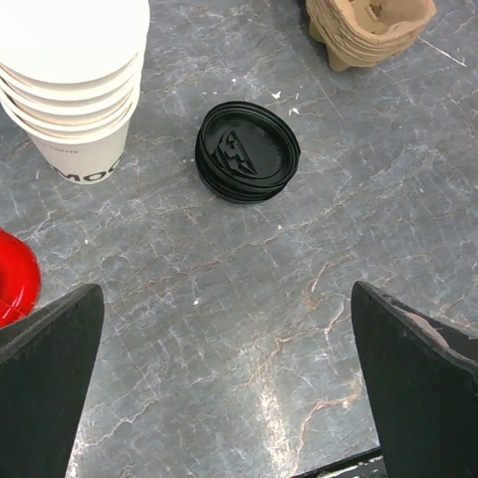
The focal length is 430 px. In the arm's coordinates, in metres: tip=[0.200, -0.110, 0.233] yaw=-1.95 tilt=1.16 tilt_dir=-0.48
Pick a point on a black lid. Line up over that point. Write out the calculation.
Black lid: at (246, 146)
Where the gripper would land: (168, 333)
Gap right in the picture ~ 0.060 m
Gap up in the picture ~ 0.162 m
Picture right, in the arm's axes = (cos(yaw), sin(yaw)) = (cos(-1.95), sin(-1.95)) = (-0.370, -0.929)
Picture up, in the arm's axes = (-sin(yaw), cos(yaw)) = (0.929, -0.370)
Move = gap right * picture right + gap up * picture up = 0.060 * (-0.370, -0.929) + 0.162 * (0.929, -0.370) = (0.128, -0.116) m
New position = tip + move = (0.200, -0.110) + (0.128, -0.116) = (0.328, -0.226) m
Length of the move = sqrt(0.128**2 + (-0.116)**2) = 0.173 m
Lined up already (within 0.02 m)? 0.173 >= 0.02, so no
